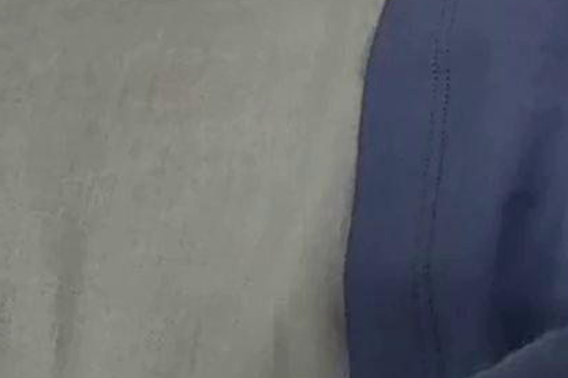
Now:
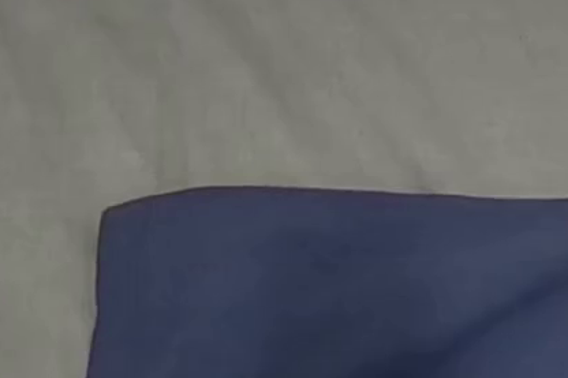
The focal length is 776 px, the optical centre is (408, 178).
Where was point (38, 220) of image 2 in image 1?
out of view
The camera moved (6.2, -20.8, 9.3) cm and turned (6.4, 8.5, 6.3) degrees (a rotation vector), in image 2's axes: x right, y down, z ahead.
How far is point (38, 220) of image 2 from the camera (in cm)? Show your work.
Match in image 1: out of view, so can't triangulate
Estimated depth: about 26.7 cm
